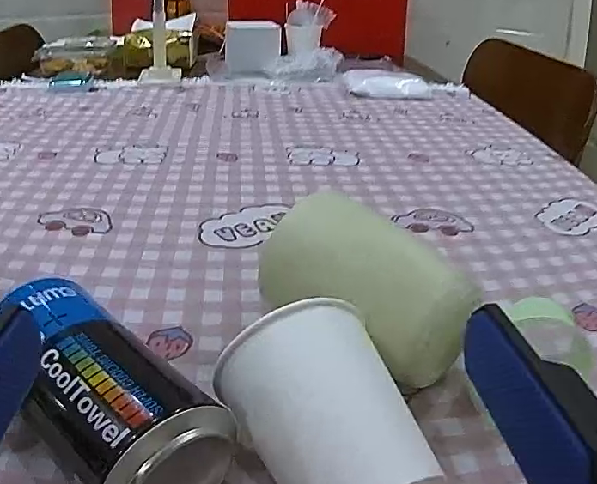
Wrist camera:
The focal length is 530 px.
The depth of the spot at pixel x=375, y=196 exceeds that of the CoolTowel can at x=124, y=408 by 31.5 cm.
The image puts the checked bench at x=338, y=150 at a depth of 58.5 cm.
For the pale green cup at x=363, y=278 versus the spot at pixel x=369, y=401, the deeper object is the pale green cup at x=363, y=278.
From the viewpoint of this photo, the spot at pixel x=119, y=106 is 70.0 cm away.
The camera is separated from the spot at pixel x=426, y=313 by 23.8 cm.
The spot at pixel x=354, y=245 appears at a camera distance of 26.4 cm.
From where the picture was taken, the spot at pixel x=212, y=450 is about 18.5 cm away.
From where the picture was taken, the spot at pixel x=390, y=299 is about 24.6 cm away.
